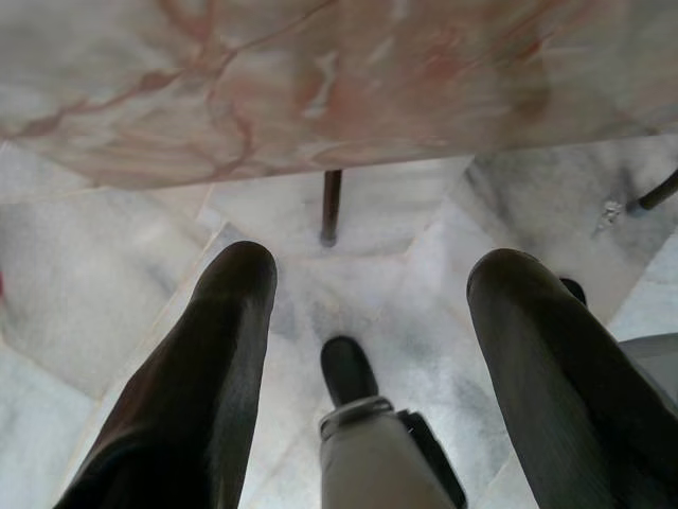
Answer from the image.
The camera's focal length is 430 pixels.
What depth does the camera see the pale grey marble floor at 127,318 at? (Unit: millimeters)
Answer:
648mm.
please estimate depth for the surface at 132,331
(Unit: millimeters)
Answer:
647mm.
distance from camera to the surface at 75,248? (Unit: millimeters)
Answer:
652mm.
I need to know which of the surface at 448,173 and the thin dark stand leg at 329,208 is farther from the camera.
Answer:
The surface at 448,173.
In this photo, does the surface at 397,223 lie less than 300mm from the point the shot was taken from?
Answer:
Nope.
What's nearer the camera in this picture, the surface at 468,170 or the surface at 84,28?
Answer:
The surface at 84,28.
